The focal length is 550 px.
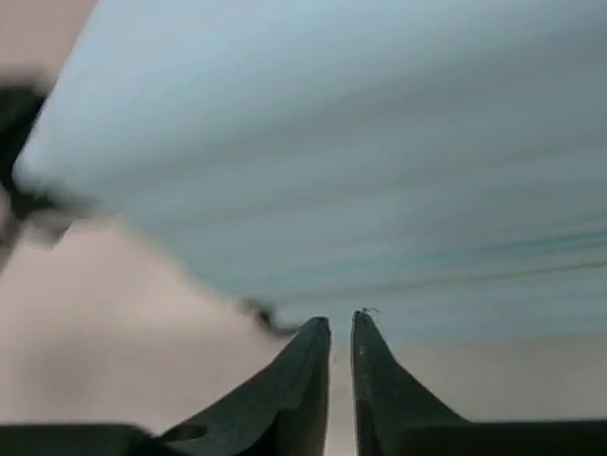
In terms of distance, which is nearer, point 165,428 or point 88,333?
point 165,428

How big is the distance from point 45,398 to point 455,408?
51.9cm

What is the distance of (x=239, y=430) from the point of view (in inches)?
3.04

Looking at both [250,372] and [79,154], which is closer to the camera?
[250,372]

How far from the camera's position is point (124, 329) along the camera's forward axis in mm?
503

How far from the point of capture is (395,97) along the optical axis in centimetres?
14.8

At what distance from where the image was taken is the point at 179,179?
7.67 inches

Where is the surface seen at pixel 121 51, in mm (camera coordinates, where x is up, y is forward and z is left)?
(58, 189, 59)

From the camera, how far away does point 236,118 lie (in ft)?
0.546

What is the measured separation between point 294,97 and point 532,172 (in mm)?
75

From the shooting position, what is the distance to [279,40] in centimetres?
15.2

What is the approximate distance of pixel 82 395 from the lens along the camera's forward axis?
48.7 centimetres

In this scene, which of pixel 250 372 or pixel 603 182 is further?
pixel 603 182

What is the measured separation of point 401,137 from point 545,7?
2.05 inches

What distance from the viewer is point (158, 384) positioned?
444 mm

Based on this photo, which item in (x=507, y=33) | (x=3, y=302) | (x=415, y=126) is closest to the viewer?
(x=507, y=33)

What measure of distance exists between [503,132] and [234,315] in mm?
323

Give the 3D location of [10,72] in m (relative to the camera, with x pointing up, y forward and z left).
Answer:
(0.193, 0.730, 0.364)

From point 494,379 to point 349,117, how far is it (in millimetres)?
210

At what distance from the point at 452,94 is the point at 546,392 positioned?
0.209 meters

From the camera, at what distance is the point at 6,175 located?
0.288 m

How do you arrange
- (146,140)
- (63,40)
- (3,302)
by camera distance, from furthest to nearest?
(63,40) → (3,302) → (146,140)

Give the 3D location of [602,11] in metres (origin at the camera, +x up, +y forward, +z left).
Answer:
(0.048, 0.117, -0.066)
